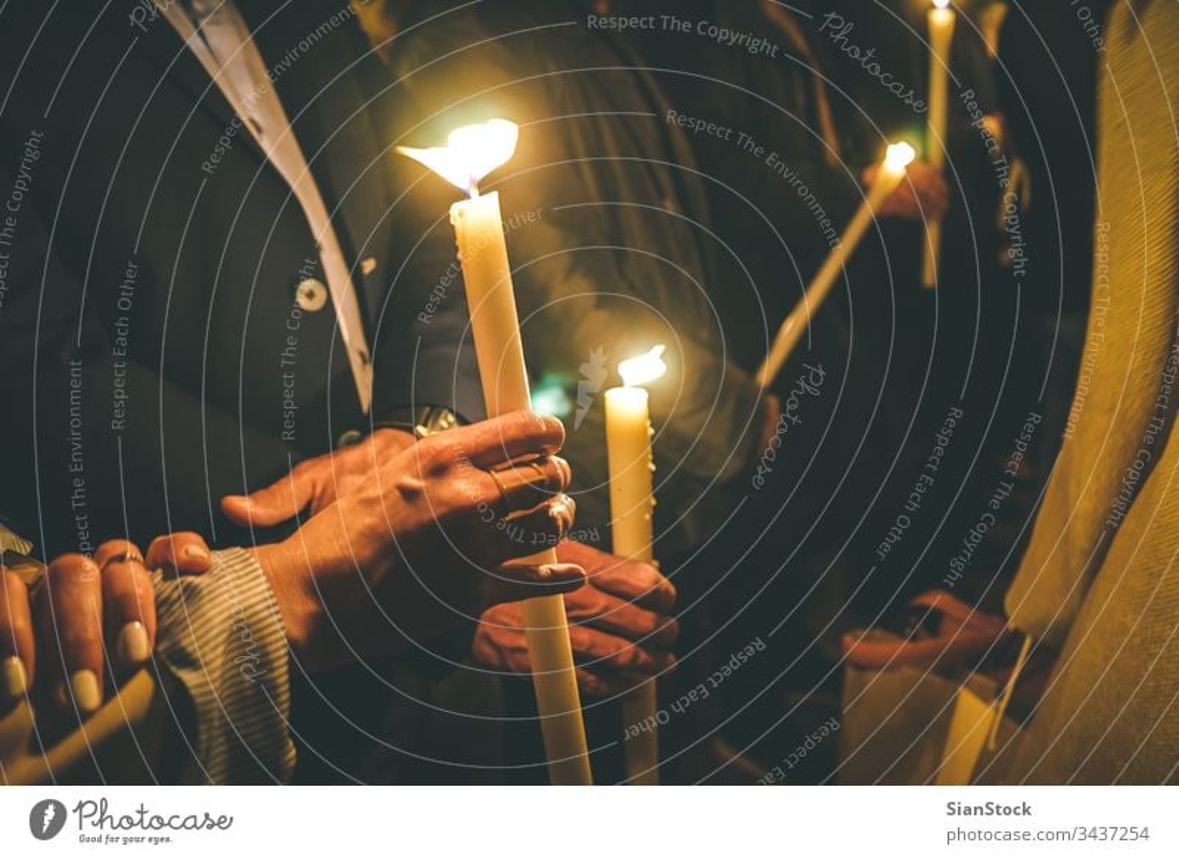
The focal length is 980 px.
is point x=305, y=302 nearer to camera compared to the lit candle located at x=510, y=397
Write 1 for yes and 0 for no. 0
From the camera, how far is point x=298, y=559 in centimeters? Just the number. 53.3
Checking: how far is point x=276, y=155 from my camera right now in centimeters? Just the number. 60.7
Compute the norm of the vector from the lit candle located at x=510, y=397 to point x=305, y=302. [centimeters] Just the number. 23.2
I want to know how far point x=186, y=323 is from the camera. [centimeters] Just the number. 60.7
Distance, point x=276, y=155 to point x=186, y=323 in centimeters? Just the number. 11.8
